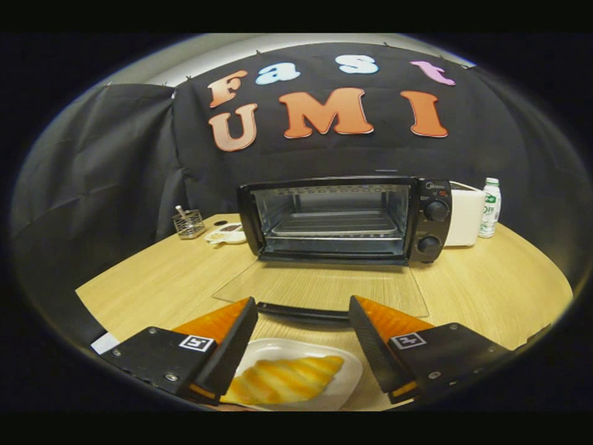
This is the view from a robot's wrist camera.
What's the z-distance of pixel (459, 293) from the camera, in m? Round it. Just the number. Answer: 0.23
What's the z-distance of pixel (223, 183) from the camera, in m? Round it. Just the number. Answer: 0.99
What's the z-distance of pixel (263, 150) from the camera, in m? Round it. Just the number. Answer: 0.84
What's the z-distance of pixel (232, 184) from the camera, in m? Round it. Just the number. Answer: 0.97
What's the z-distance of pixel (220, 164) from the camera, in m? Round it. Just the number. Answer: 0.94
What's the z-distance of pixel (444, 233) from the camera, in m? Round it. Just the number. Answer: 0.26
